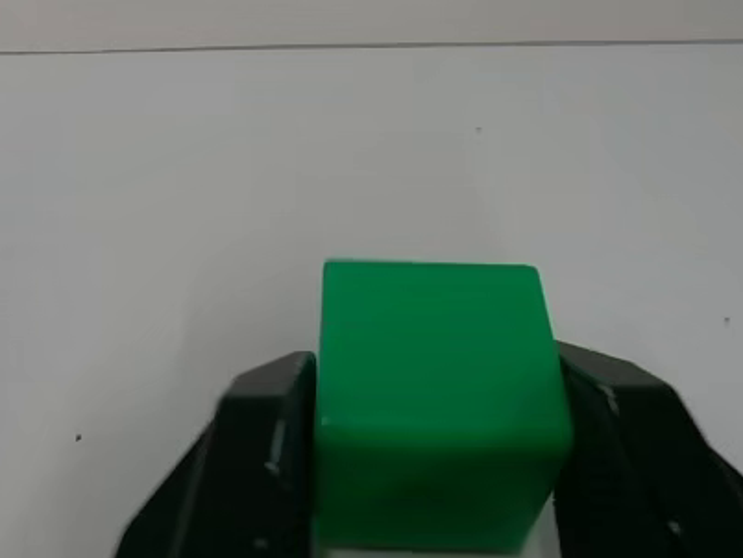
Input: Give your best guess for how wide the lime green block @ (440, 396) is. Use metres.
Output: 0.027 metres
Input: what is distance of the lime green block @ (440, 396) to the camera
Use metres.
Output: 0.079 metres
